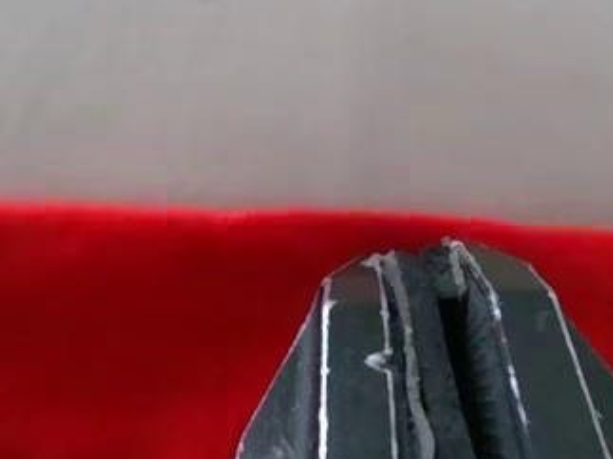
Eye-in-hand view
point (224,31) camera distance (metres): 0.115
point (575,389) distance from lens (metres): 0.065
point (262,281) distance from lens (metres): 0.094
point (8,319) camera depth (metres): 0.089
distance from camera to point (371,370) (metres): 0.066
